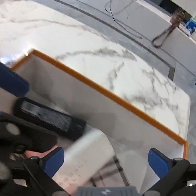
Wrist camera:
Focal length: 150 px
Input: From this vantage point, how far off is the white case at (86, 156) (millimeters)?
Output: 204 mm.
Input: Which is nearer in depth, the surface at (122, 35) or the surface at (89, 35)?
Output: The surface at (89, 35).
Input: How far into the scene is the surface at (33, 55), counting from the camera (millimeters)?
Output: 224 mm.
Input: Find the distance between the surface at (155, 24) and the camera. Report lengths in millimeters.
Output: 1372 mm.
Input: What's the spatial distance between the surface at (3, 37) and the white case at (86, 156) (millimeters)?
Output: 401 mm.
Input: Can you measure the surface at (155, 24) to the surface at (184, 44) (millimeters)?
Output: 363 mm.
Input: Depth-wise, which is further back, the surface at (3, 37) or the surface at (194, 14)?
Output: The surface at (194, 14).
